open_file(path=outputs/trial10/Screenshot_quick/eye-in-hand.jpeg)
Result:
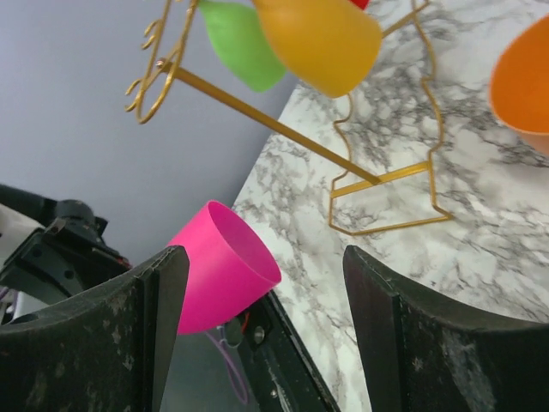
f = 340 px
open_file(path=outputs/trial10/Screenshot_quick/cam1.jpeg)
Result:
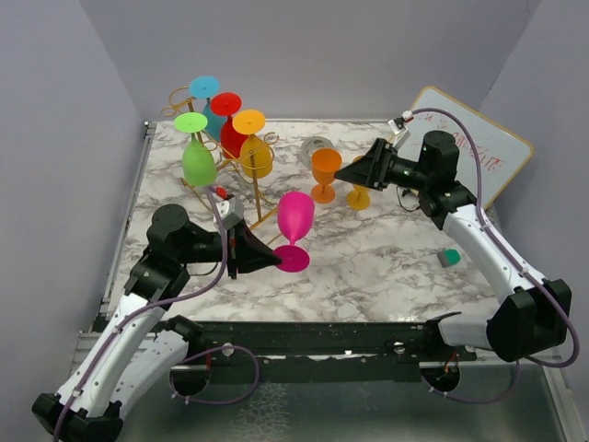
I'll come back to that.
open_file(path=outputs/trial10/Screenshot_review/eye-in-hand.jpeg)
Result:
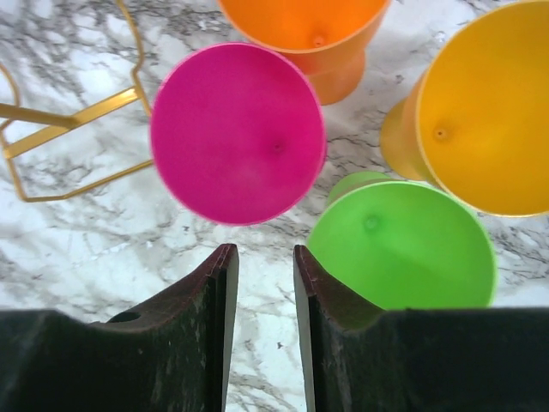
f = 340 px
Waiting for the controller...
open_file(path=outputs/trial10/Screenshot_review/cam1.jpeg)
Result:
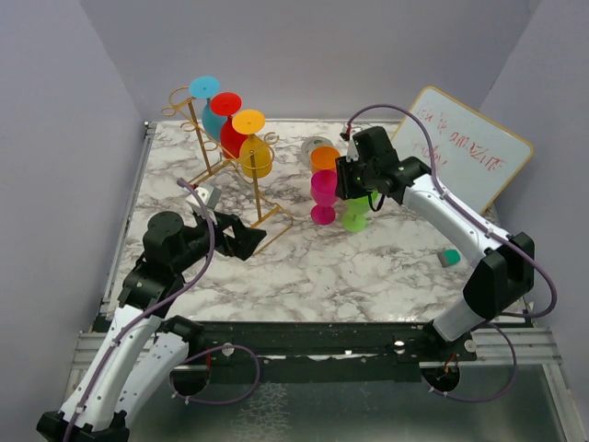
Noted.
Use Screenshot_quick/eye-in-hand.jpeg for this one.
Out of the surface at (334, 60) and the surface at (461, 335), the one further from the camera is the surface at (334, 60).
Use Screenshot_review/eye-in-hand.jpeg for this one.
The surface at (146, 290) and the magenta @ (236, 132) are 22.5 cm apart.
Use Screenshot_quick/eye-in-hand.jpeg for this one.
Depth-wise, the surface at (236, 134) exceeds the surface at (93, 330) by 73.0 cm.
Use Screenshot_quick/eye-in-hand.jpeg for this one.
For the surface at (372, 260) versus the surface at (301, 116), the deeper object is the surface at (301, 116).
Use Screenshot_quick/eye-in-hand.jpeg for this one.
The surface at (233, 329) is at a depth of 69.0 cm.
